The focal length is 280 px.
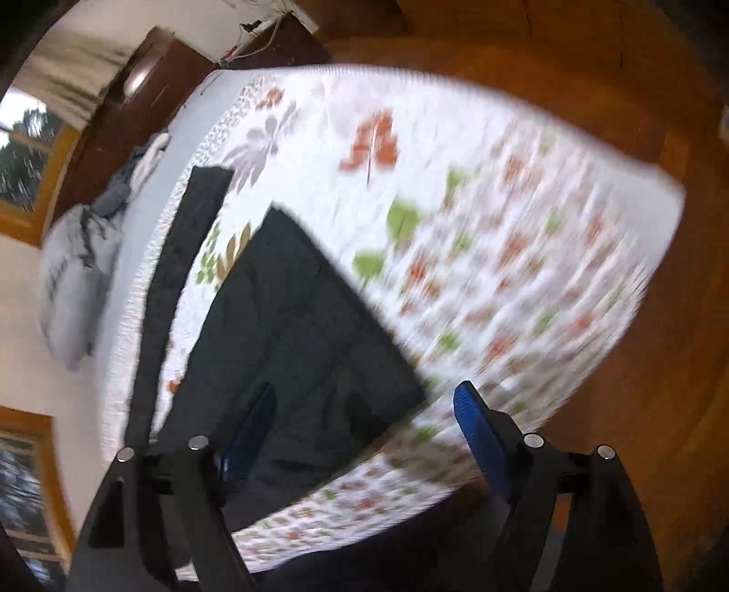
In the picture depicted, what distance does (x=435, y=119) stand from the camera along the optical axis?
193 mm

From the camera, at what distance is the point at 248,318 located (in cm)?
25.1

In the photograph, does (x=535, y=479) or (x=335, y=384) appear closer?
(x=535, y=479)

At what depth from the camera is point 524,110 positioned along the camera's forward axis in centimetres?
15.5

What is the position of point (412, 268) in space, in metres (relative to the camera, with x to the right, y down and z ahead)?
(0.031, -0.025, 0.176)

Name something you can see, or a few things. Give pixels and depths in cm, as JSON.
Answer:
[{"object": "dark grey pants", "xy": [292, 328], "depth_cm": 22.3}, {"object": "white floral bedspread", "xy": [501, 205], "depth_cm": 15.5}]

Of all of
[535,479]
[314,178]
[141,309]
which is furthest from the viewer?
[141,309]

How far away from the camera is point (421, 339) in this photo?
0.544 feet

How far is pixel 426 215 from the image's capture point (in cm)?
17.9

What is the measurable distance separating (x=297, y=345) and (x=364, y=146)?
0.187 metres

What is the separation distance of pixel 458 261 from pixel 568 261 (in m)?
0.070

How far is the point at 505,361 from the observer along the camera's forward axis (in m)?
0.144

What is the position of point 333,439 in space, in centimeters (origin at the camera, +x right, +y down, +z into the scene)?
(-2.2, 9.7, 18.9)

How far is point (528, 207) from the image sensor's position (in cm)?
14.6

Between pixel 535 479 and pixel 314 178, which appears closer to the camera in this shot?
pixel 535 479

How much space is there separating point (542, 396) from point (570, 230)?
0.332 ft

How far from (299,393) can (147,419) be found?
0.418 meters

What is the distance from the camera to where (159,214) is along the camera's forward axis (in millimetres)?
587
